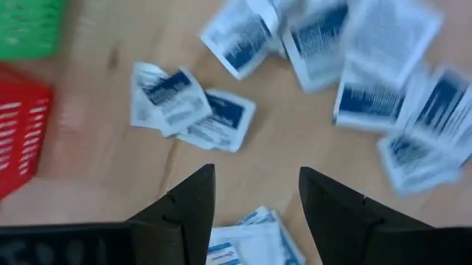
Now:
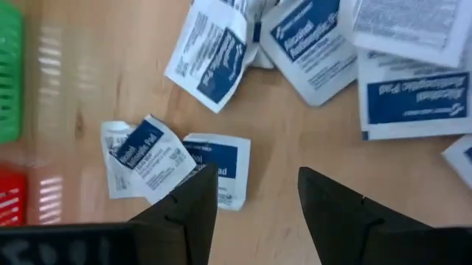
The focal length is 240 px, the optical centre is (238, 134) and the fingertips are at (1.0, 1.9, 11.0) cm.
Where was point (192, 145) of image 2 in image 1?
[210, 97]
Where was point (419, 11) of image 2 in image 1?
[392, 43]
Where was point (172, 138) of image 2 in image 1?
[197, 89]
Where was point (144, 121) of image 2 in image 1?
[179, 70]
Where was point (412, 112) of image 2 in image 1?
[368, 109]
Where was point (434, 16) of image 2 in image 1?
[399, 49]
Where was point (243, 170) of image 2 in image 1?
[244, 125]
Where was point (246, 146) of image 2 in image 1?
[251, 109]
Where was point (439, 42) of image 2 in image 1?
[398, 67]
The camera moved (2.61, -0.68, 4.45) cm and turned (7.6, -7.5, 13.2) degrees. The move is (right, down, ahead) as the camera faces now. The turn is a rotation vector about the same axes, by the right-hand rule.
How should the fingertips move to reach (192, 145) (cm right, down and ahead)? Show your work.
In image 1: (210, 97)
Lens distortion: small
Corrected for the turn = (210, 97) rotated by (-7.6, 7.5, -13.2) degrees = (238, 133)
Disparity in x = 238 - 192 = 46 px
Pixels from centre = 238 - 238 = 0 px
Depth = (focal length · move right - pixels from centre · move ahead) / disparity = (240 · 2.61 - 0 · 4.45) / 46 = (626.4 - 0) / 46 = 626.4 / 46 = 13.6 cm
Right of the camera = (x - centre x) · depth / focal length = (192 - 238) · 13.6 / 240 = -2.6 cm
Down from the camera = (y - centre y) · depth / focal length = (145 - 134) · 13.6 / 240 = 0.6 cm
From the fingertips = (right, down, depth) - fingertips = (-2.6, 0.6, 13.6) - (1.0, 1.9, 11.0) = (-3.6, -1.3, 2.6) cm
Would the fingertips close on that exact spot? no
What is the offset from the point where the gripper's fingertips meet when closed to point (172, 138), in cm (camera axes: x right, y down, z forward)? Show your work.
In image 1: (197, 89)
Lens distortion: small
Corrected for the turn = (197, 89) rotated by (-7.6, 7.5, -13.2) degrees = (224, 128)
Disparity in x = 224 - 172 = 52 px
Pixels from centre = 224 - 238 = -14 px
Depth = (focal length · move right - pixels from centre · move ahead) / disparity = (240 · 2.61 - (-14) · 4.45) / 52 = (626.4 - (-62.3)) / 52 = 688.7 / 52 = 13.2 cm
Right of the camera = (x - centre x) · depth / focal length = (172 - 238) · 13.2 / 240 = -3.6 cm
Down from the camera = (y - centre y) · depth / focal length = (138 - 134) · 13.2 / 240 = 0.2 cm
From the fingertips = (right, down, depth) - fingertips = (-3.6, 0.2, 13.2) - (1.0, 1.9, 11.0) = (-4.6, -1.7, 2.2) cm
Would the fingertips close on that exact spot? no
